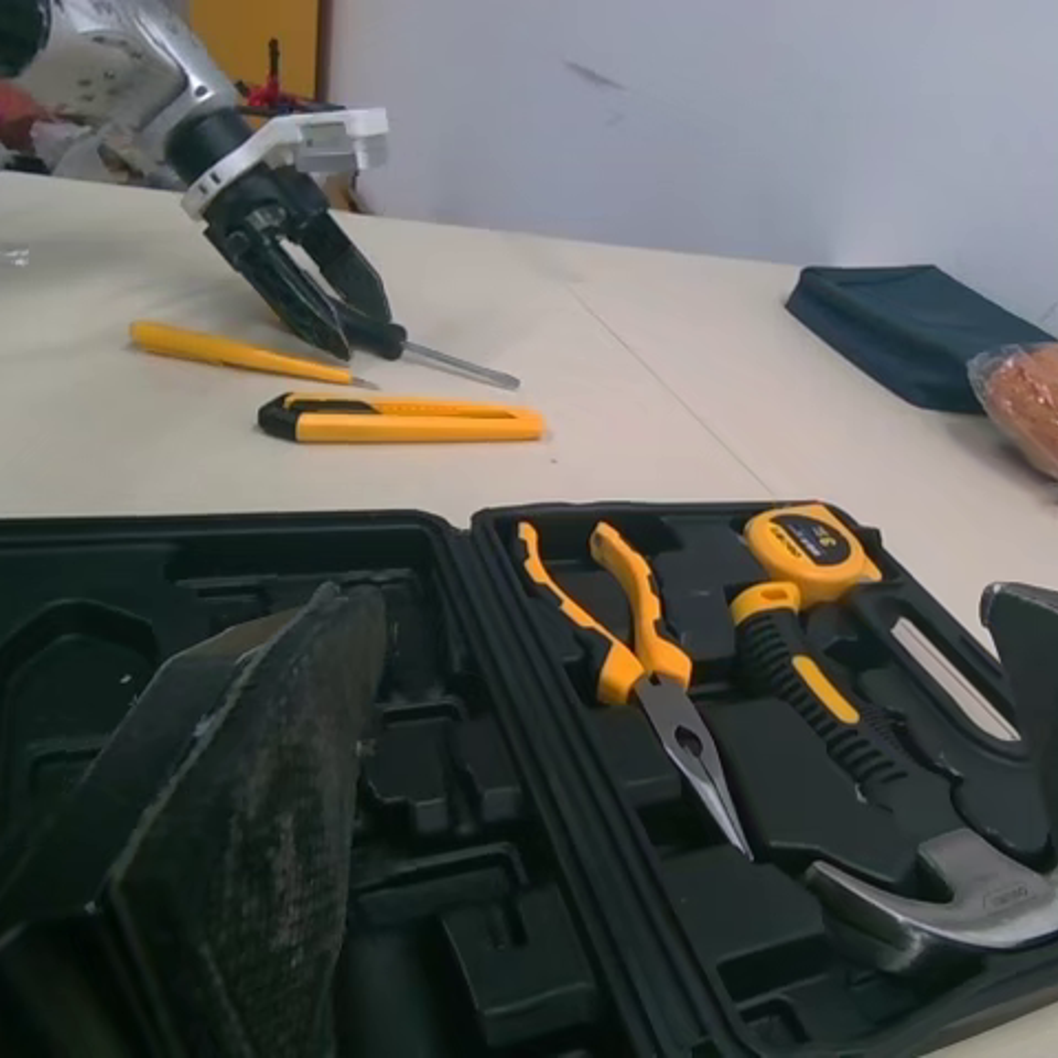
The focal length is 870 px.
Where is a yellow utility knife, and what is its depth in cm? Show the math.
Pixel: (300, 417)
Endpoints: (258, 417), (541, 417)
Size in pixels = 541 - 258 = 283 px
Physical size ≈ 14.2 cm
Distance from the camera = focal length × physical size / size in pixels = 870 × 14.2 / 283 = 43.7 cm
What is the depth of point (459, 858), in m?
0.23
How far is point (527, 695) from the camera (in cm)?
26.3
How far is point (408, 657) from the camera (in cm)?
28.2
